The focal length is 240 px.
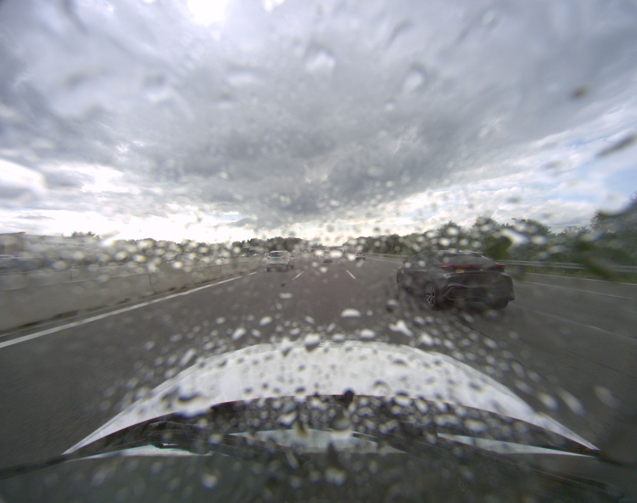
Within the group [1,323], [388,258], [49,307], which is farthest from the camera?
[388,258]

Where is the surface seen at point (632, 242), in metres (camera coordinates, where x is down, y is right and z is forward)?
(-0.41, 17.14, 13.20)

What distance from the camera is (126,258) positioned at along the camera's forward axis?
29.8 meters

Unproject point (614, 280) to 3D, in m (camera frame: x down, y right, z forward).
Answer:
(1.49, 14.39, 11.76)

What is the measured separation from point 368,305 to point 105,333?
5.91 m

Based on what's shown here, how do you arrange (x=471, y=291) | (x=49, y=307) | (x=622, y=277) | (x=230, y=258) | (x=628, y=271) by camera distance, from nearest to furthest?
1. (x=471, y=291)
2. (x=49, y=307)
3. (x=628, y=271)
4. (x=622, y=277)
5. (x=230, y=258)

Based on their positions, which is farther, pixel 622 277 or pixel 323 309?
pixel 622 277

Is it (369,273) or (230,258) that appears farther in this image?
(230,258)

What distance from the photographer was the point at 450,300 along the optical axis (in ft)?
16.7

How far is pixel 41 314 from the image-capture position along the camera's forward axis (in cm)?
559

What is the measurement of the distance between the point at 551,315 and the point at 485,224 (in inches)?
2026

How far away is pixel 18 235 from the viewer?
20218mm

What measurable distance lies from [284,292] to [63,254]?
26.4 m

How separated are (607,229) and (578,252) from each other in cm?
204

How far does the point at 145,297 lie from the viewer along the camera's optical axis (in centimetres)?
866

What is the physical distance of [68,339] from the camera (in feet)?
14.6

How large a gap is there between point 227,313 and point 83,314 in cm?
409

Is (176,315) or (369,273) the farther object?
(369,273)

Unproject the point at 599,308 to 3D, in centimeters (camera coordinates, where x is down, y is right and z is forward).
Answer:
(145, 702, 606)

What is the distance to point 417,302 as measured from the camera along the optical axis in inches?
277

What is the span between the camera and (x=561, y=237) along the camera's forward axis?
1848cm

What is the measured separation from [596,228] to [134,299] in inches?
1045

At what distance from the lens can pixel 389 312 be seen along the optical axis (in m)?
5.94
